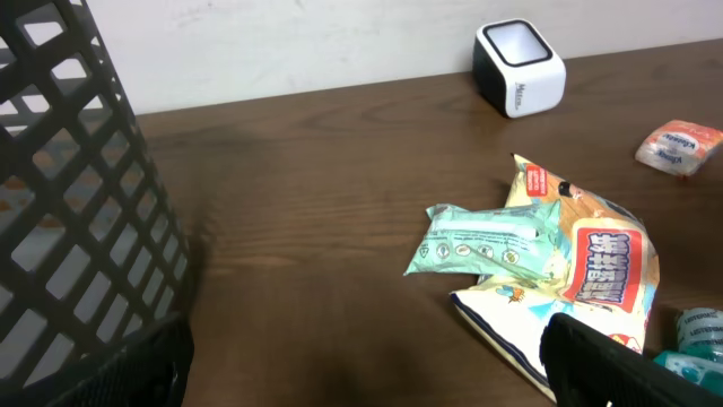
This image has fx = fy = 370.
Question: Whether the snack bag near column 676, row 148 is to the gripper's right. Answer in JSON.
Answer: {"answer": true}

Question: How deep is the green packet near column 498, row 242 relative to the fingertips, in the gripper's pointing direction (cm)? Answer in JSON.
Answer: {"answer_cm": 17.2}

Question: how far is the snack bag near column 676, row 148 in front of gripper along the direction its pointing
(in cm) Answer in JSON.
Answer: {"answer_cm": 28.8}

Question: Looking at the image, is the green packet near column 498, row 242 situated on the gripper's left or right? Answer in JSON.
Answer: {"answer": "right"}

